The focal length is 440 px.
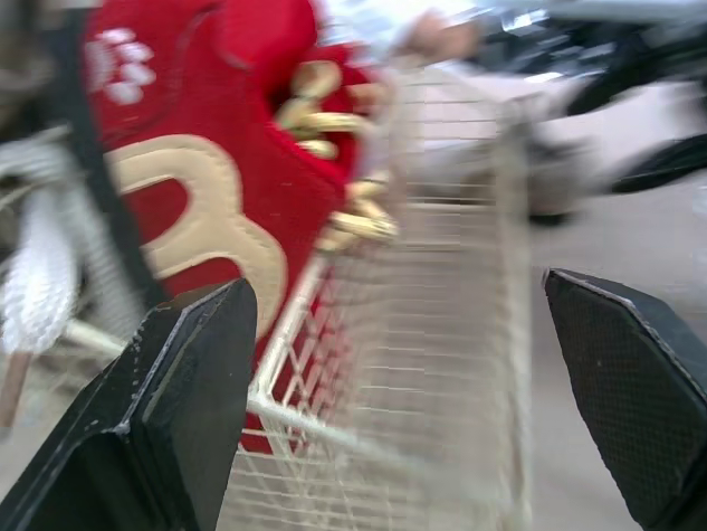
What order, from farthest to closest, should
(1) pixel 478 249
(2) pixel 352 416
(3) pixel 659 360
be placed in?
(1) pixel 478 249 > (2) pixel 352 416 > (3) pixel 659 360

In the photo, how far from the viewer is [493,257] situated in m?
0.322

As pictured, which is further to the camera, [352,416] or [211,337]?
[352,416]

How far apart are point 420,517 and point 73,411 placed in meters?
0.173

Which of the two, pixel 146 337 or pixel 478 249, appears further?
pixel 478 249

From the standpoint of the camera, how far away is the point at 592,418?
0.080 meters

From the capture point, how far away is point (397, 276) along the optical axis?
31.1 cm

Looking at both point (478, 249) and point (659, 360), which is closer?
point (659, 360)

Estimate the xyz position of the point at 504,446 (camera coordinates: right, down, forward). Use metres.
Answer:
(0.072, 0.087, 0.210)

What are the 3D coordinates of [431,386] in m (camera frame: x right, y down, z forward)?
(0.044, 0.067, 0.244)

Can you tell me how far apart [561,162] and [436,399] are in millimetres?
215

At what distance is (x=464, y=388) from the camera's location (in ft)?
0.790

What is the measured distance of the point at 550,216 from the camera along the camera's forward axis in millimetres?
352

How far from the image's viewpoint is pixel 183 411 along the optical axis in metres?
0.060

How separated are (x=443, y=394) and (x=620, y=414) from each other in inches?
6.90

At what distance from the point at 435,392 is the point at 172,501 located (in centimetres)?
19.7

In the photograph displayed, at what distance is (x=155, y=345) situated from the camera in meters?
0.065

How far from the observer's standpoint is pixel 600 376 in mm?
77

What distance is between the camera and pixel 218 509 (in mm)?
72

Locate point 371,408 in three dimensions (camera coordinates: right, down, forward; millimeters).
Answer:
(10, 77, 236)

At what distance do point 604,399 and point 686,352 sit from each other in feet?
0.060

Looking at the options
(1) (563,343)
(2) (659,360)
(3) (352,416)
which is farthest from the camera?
(3) (352,416)
